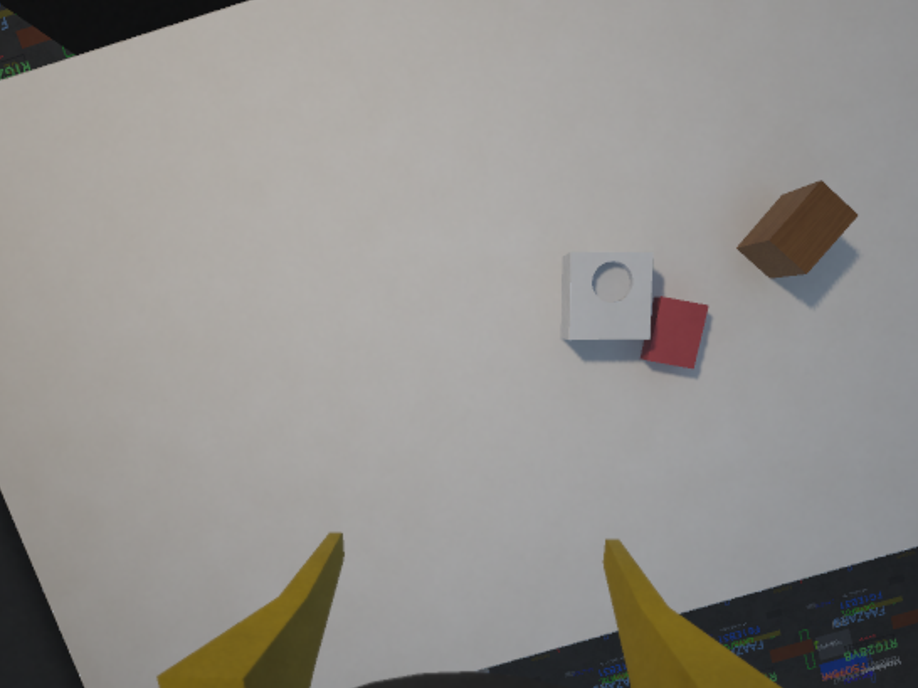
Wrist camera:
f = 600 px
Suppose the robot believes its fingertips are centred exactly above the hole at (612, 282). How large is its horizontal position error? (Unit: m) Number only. 0.133
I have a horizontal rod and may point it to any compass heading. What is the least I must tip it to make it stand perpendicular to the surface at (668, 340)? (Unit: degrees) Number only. 90
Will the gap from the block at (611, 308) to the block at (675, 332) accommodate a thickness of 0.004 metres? yes
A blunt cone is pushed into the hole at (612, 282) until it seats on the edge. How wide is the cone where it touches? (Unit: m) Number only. 0.029
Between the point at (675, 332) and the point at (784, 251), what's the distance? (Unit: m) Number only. 0.089
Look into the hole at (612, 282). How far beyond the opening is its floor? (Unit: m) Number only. 0.009
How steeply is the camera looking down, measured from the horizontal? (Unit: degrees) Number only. 87
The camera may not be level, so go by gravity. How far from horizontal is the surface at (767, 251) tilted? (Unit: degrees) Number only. 89
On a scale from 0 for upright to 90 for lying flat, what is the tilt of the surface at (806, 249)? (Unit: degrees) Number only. 90
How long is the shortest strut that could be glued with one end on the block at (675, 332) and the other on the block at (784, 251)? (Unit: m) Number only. 0.050
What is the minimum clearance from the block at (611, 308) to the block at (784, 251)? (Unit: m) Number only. 0.075
